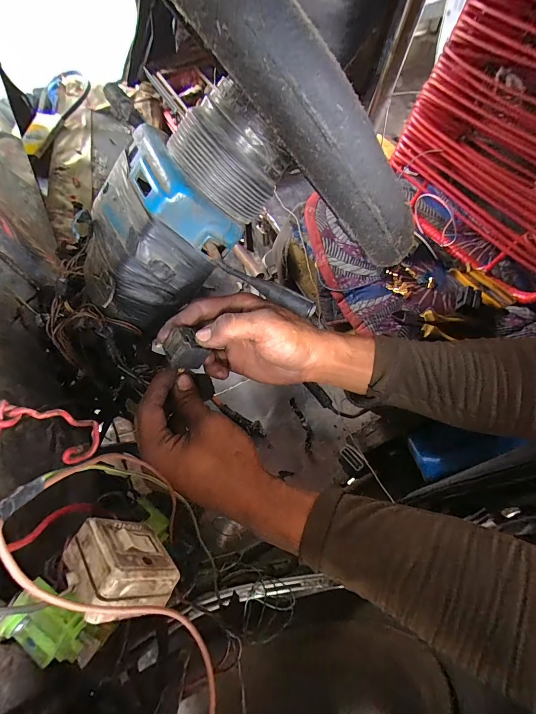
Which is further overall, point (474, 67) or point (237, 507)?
point (474, 67)

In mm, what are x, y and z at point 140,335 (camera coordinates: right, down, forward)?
(-139, -23, 347)

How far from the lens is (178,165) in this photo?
0.878 ft

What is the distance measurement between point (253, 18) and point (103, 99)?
4.372ft

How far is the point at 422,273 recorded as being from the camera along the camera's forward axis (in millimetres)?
570

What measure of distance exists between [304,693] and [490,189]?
0.803m

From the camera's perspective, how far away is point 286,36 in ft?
0.430

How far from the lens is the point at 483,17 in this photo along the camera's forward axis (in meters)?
0.436

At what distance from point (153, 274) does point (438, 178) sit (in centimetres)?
54.5

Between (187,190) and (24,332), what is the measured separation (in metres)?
0.236

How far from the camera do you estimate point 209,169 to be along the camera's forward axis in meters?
0.265

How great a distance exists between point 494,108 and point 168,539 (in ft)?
2.280

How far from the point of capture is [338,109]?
0.147 m

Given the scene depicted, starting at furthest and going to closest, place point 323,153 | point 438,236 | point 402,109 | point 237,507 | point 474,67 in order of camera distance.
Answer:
point 402,109 > point 438,236 > point 474,67 > point 237,507 > point 323,153

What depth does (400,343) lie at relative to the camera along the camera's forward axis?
304 mm

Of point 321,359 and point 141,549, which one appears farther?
point 321,359

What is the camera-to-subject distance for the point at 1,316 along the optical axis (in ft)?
1.023

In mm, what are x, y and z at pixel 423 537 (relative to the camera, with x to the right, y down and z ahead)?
(109, 127, 234)

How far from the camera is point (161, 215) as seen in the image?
0.264m

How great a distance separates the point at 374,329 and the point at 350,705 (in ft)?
1.757

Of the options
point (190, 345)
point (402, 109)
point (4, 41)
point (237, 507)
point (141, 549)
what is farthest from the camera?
point (402, 109)

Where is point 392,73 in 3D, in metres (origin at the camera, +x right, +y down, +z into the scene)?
(0.331, -0.757, 0.858)

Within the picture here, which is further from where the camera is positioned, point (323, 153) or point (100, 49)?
point (100, 49)
